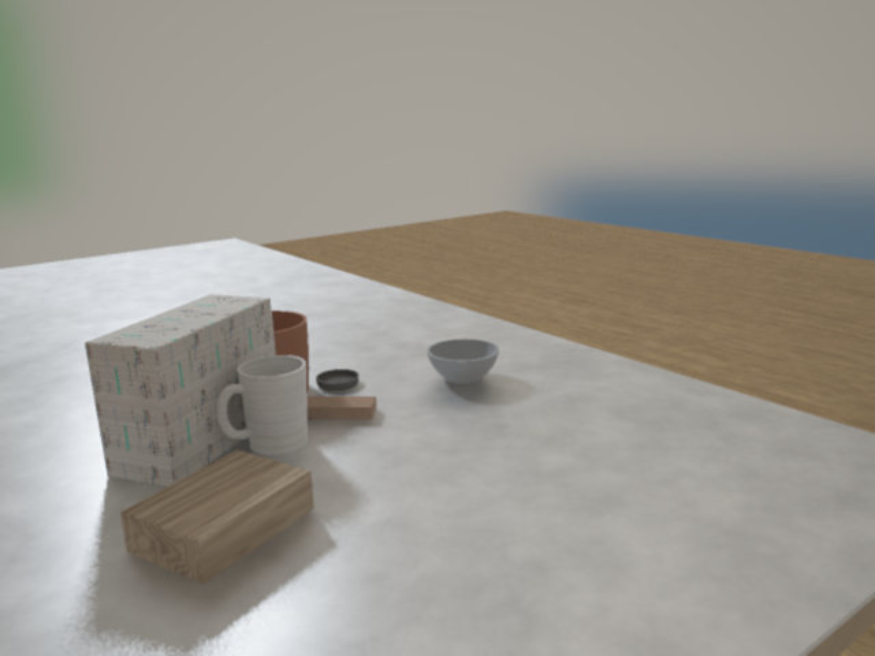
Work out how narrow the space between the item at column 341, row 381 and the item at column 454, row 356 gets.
9 cm
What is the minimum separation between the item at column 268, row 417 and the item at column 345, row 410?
3 cm
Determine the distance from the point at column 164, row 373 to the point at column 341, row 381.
31 cm
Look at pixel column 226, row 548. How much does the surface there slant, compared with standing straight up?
0°
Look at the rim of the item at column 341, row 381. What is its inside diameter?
5 cm
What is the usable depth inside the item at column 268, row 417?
8 cm
